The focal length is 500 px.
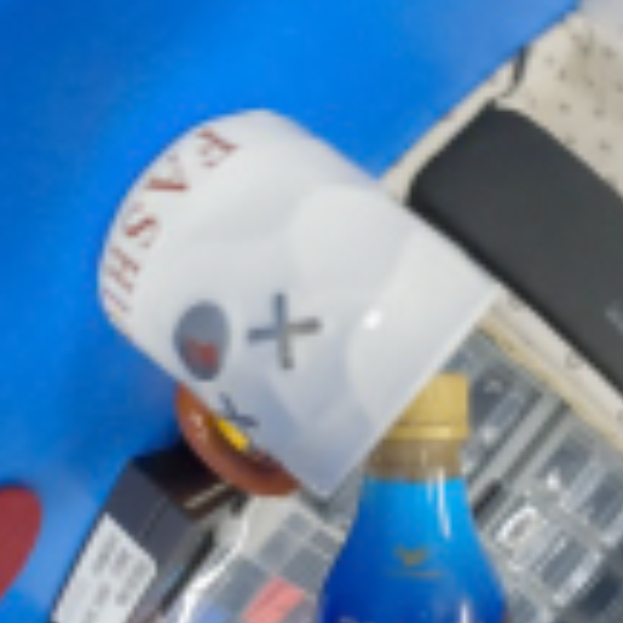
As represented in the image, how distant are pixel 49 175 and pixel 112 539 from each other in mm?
182

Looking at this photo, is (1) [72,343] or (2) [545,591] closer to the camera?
(1) [72,343]

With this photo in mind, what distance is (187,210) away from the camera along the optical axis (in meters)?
0.096

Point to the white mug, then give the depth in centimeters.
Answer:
(233,262), 9.2 centimeters

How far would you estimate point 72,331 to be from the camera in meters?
0.121

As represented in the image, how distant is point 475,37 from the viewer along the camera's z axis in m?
0.193

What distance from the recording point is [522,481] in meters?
0.279

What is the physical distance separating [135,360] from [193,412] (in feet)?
0.106

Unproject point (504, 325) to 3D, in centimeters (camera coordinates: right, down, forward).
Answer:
(9.5, 0.5, 23.9)

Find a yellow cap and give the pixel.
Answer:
(429, 418)

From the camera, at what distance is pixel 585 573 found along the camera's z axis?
10.23 inches

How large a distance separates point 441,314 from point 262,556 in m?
0.212

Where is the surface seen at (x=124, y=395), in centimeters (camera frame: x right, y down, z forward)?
(-6.8, 2.6, 17.1)

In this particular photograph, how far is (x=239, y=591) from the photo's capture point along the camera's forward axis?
245mm

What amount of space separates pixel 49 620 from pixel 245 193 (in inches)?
9.97

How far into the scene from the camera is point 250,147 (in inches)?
4.04

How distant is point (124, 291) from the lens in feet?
0.352

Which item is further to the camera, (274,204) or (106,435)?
(106,435)

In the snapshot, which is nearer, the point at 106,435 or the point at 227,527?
the point at 106,435

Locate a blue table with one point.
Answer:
[106, 43]
